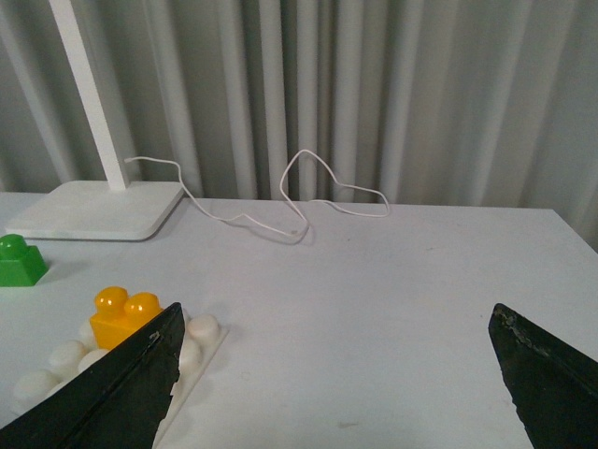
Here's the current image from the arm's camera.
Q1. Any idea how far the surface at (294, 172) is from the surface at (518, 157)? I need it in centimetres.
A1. 34.9 cm

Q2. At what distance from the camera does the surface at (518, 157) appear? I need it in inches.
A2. 22.6 in

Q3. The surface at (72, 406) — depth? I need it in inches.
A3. 2.5 in

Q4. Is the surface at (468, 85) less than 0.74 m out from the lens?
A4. yes

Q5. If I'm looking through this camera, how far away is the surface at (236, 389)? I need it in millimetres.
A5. 309 mm

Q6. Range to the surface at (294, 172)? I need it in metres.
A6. 0.601 m

